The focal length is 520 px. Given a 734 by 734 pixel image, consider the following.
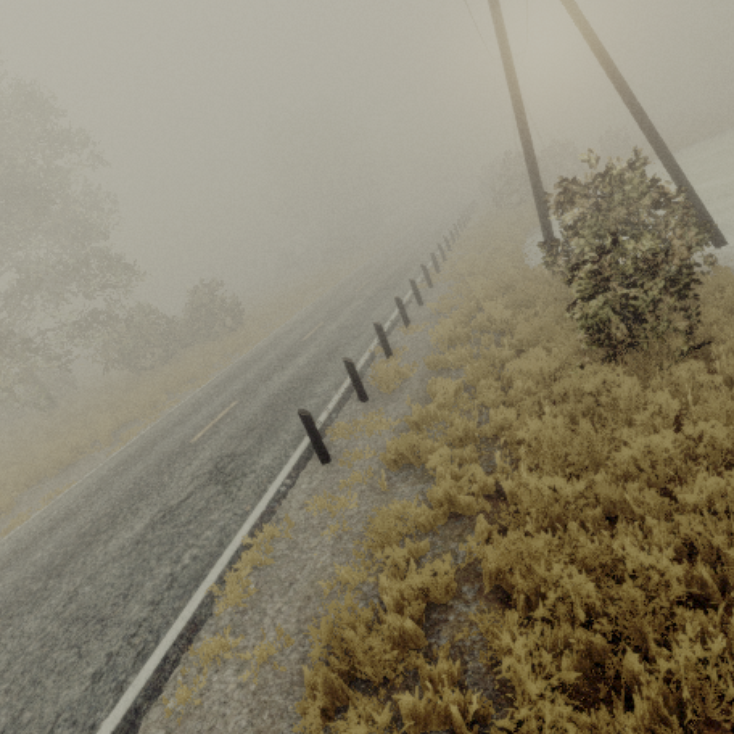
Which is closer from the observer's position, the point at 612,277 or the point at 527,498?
the point at 527,498

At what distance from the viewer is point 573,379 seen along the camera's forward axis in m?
7.70

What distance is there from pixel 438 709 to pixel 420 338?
10772 mm

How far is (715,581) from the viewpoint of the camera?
434 centimetres

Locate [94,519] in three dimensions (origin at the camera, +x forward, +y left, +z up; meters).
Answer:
(10.08, 5.29, -2.92)

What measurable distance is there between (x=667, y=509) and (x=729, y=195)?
17082 millimetres

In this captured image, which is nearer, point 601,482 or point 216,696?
point 216,696

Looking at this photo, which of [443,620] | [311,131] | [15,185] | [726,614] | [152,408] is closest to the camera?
[726,614]

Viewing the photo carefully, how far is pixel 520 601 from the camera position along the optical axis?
472 centimetres

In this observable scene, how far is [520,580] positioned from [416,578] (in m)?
0.95

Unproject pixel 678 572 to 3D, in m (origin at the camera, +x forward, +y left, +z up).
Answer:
(4.13, -2.44, -1.60)

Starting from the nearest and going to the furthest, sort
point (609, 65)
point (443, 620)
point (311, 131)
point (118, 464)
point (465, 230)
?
point (443, 620)
point (609, 65)
point (118, 464)
point (465, 230)
point (311, 131)

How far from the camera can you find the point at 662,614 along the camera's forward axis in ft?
14.4

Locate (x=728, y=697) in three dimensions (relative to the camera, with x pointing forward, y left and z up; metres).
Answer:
(3.38, -2.29, -2.09)

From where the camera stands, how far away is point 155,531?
8.54 metres

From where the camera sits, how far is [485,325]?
41.3 feet

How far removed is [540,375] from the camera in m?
8.71

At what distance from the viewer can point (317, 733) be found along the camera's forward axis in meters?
4.16

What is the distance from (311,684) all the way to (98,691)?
2680mm
